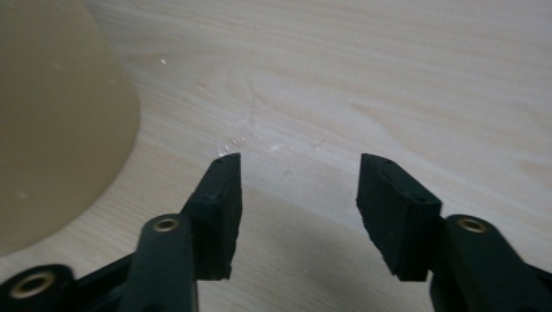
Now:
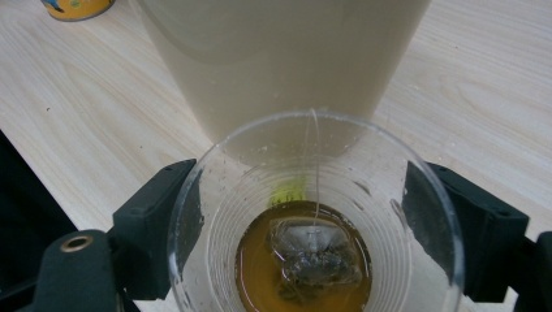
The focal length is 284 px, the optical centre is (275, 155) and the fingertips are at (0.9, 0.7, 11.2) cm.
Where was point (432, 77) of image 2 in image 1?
[221, 72]
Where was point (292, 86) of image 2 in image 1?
out of view
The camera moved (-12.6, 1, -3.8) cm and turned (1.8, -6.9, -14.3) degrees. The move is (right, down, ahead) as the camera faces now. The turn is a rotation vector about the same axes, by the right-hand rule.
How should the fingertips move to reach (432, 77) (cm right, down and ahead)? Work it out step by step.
In image 1: (221, 72)
Lens distortion: small
Without the rotation = (221, 72) rotated by (-1.8, 6.9, 14.3) degrees = (276, 76)
Shift in x = 276 - 432 = -156 px
Pixels from centre = 276 - 275 = 1 px
Depth = (focal length × move right - pixels from centre × move ahead) / shift = (284 × (-12.6) - 1 × (-3.8)) / (-156) = (-3578.4 - (-3.8)) / (-156) = -3574.6 / (-156) = 22.9 cm
Right of the camera ≈ 12.8 cm
Down from the camera ≈ -6.4 cm
Offset = (right, down, depth) - fingertips = (12.8, -6.4, 22.9) - (0.9, 0.7, 11.2) = (11.9, -7.1, 11.7) cm
If I closed now, would that point be between the fingertips? no
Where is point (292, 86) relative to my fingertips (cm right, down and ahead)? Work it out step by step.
In image 1: out of view, so can't triangulate
Depth by eye ≈ 12.3 cm
Right of the camera = (x - centre x) × depth / focal length = (292 - 275) × 12.3 / 284 = 0.7 cm
Down from the camera = (y - centre y) × depth / focal length = (86 - 155) × 12.3 / 284 = -3.0 cm
Offset = (right, down, depth) - fingertips = (0.7, -3.0, 12.3) - (0.9, 0.7, 11.2) = (-0.2, -3.7, 1.1) cm
If I closed now, would that point be between the fingertips? no
